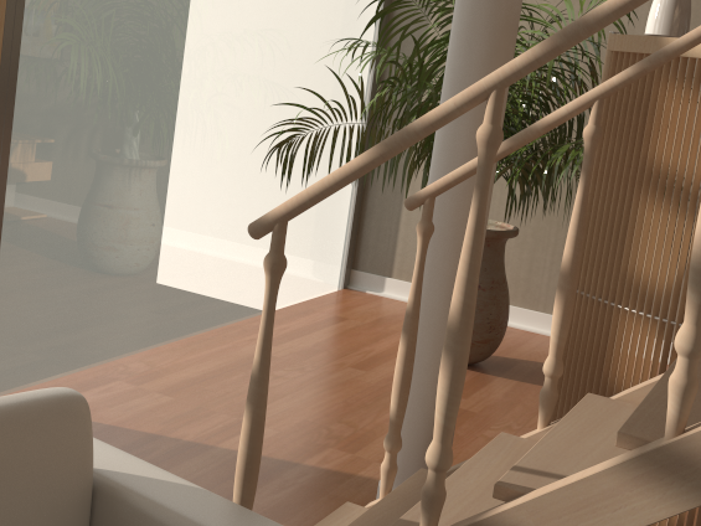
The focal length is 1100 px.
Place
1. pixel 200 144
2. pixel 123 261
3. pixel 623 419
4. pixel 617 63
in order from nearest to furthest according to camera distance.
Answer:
pixel 623 419 → pixel 617 63 → pixel 123 261 → pixel 200 144

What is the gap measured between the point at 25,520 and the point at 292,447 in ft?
7.25

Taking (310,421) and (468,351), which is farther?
(310,421)

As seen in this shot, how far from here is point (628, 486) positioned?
81.8 inches

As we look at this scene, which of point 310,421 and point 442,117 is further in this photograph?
point 310,421

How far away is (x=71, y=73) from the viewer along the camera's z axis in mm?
4226

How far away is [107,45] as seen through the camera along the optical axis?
440 cm

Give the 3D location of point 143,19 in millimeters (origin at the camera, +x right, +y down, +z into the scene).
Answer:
(-883, -1041, 4591)

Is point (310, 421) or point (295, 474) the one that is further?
point (310, 421)

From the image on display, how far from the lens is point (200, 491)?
221cm

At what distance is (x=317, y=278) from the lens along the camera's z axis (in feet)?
22.3

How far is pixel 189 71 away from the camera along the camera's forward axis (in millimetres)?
5005

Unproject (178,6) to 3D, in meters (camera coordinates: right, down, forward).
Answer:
(-0.77, -1.14, 4.81)

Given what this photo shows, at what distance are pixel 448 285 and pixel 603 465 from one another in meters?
1.37

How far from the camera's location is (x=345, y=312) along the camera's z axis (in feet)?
21.5

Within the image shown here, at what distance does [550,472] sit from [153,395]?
249 centimetres

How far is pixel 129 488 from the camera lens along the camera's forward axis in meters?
2.18

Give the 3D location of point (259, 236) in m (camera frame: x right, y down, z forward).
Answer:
(-0.19, -0.06, 2.35)

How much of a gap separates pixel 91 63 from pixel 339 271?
3.06 m

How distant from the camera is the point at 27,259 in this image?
4.23 metres

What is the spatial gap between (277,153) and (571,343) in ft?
8.31

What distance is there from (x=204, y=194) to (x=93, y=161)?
944mm

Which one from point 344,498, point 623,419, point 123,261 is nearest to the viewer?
point 623,419
